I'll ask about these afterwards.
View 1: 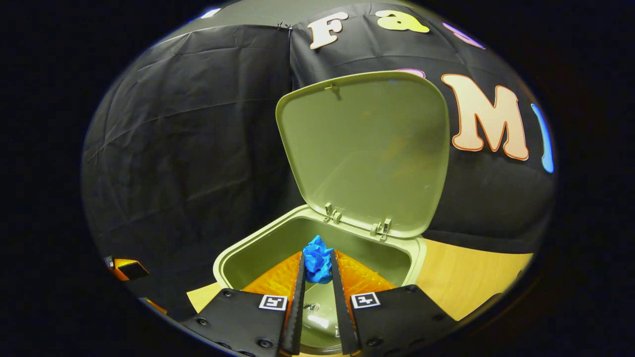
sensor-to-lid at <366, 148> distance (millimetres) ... 154
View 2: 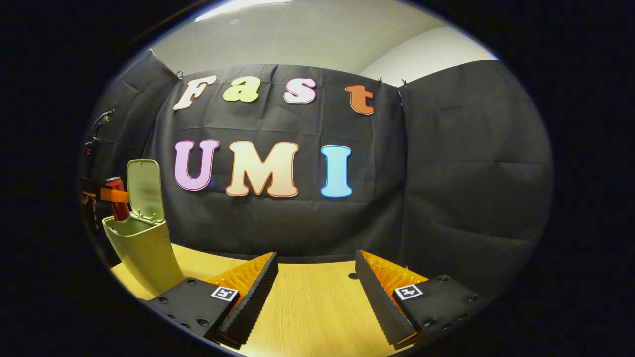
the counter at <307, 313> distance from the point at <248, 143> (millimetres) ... 866
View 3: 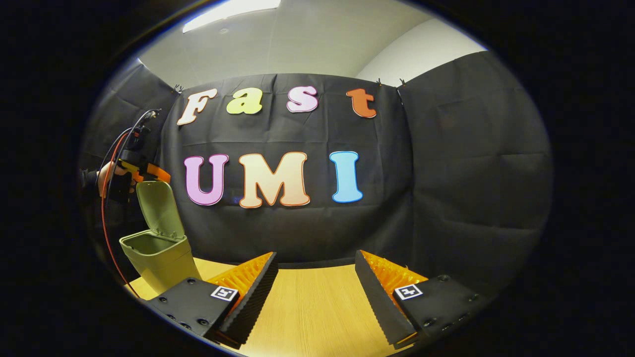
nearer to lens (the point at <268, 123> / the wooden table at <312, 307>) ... wooden table at <312, 307>
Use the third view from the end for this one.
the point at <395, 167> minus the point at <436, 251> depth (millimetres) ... -248
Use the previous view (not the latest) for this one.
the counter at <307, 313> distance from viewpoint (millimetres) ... 348
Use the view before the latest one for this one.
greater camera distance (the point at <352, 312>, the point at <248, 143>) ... point at <248, 143>
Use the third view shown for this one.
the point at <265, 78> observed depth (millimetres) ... 838
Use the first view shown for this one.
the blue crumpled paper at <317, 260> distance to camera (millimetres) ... 127
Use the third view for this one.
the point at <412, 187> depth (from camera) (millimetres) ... 920
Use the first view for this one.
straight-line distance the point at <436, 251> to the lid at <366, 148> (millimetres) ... 494
